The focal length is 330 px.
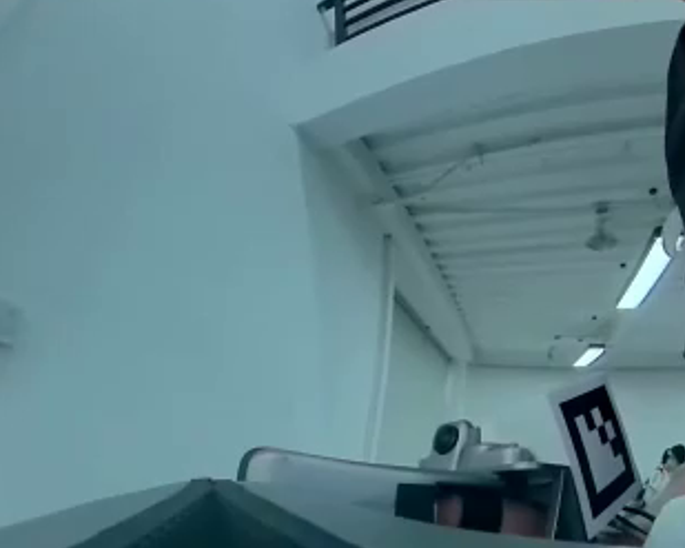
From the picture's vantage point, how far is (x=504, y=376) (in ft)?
17.982

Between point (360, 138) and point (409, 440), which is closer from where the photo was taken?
point (360, 138)

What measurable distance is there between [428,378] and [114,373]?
4035 mm

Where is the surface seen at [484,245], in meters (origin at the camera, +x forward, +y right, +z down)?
(2.901, 1.170, -0.243)

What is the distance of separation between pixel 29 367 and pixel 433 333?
14.011ft

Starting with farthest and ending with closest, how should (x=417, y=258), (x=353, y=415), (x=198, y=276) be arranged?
1. (x=417, y=258)
2. (x=353, y=415)
3. (x=198, y=276)

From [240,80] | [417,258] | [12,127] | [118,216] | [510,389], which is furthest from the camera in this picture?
[510,389]

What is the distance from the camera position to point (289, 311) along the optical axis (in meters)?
1.314

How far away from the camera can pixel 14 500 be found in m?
0.358

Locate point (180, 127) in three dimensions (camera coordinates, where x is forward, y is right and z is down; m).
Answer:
(0.916, -0.462, -0.470)

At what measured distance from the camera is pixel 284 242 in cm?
133.4

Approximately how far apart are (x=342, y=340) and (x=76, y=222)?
1361 mm

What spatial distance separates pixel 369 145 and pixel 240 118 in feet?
3.157

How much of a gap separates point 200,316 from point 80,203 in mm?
462

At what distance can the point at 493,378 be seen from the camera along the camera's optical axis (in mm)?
5531

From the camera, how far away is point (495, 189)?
2254 millimetres

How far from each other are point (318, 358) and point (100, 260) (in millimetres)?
1049

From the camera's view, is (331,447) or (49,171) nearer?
(49,171)

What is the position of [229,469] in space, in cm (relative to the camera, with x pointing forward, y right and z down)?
(93.5, -32.8, 63.9)

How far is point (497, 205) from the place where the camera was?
2.391 metres

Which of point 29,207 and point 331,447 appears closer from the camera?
point 29,207

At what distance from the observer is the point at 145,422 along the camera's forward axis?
68.6 centimetres

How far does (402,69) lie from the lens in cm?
131.4
